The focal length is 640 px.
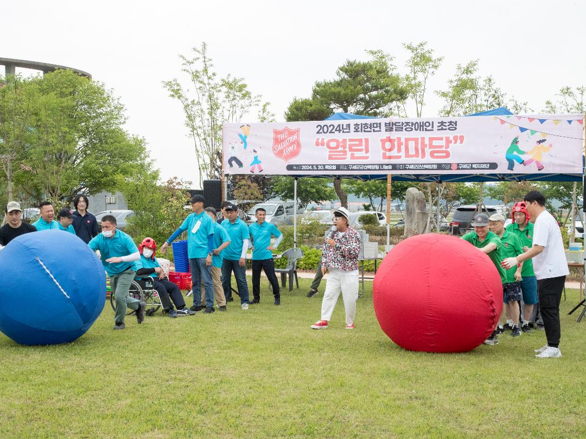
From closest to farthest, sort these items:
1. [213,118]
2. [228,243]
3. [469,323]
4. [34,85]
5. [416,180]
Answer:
[469,323] → [228,243] → [416,180] → [213,118] → [34,85]

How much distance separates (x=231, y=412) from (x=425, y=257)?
3.22 meters

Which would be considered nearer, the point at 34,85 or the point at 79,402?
the point at 79,402

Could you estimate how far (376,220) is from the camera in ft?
106

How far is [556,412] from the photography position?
5.55 meters

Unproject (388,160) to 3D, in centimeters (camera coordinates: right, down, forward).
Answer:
(203, -126, 1369)

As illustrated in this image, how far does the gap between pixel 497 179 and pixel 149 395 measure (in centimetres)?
1105

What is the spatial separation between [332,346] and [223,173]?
7665mm

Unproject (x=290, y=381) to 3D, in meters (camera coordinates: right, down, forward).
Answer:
(-0.03, 1.63, 6.44)

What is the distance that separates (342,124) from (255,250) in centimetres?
357

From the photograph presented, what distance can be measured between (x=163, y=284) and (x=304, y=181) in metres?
30.9

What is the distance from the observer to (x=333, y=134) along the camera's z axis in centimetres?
1403

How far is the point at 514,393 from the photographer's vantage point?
605 centimetres

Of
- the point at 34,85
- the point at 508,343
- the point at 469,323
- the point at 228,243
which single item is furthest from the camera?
the point at 34,85

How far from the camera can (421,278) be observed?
7.45 meters

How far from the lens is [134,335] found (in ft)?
28.8

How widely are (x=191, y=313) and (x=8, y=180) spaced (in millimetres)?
17199

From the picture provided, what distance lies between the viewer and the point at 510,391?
6.14 metres

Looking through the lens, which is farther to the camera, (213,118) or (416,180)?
(213,118)

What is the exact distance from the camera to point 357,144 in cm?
1384

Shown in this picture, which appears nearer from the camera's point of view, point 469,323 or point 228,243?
point 469,323

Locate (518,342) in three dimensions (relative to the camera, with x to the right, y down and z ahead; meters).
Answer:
(3.08, 1.68, 8.85)

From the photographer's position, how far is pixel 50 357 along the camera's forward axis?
7315 mm
